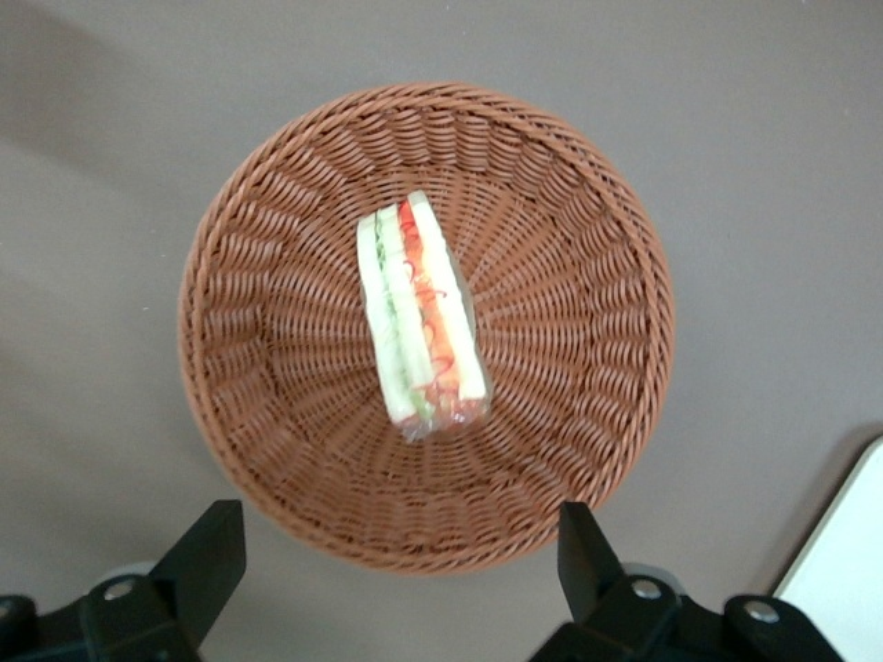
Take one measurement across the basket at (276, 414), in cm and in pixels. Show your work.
True size ≈ 28.8 cm
Edges: (226, 468), (627, 185)
Size in the image = √((627 - 226)² + (468 - 185)²) = 491 px
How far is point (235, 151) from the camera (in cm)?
35.4
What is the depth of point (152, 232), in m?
0.358
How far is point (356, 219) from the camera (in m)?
0.349
